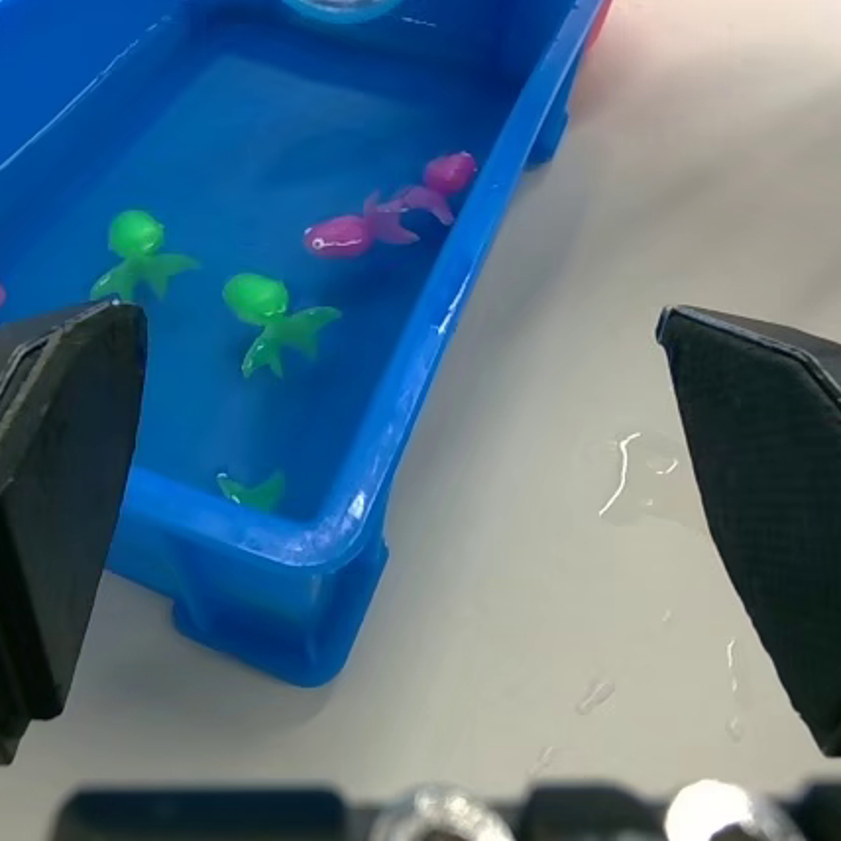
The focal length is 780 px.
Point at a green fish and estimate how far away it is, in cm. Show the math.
Pixel: (256, 299)
Edges: (245, 376), (287, 292)
Span in pixels = sqrt((287 - 245)^2 + (376 - 292)^2) = 94 px
Real span ≈ 3.1 cm
Distance from the camera = focal length * real span / span in pixels = 780 * 3.1 / 94 = 25.7 cm
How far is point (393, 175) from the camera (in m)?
0.321
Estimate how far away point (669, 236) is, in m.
0.328
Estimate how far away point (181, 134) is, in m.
0.321
